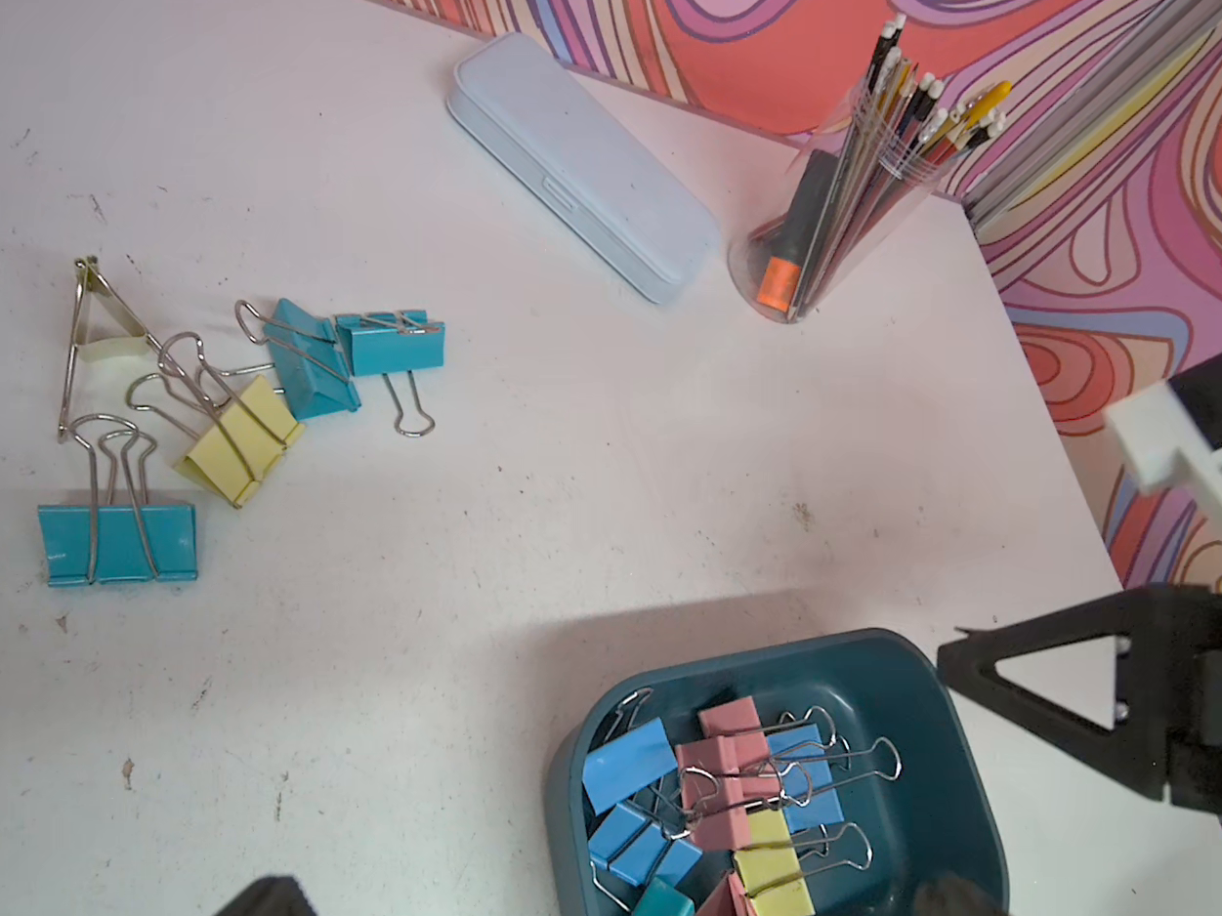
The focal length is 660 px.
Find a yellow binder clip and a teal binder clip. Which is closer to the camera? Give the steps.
Yellow binder clip: at (233, 453), depth ≈ 30.0 cm
Teal binder clip: at (104, 543), depth ≈ 26.7 cm
Comparison: 26.7 < 30.0
Answer: teal binder clip
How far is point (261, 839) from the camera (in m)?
0.27
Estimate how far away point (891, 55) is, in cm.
39.3
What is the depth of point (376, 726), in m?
0.30
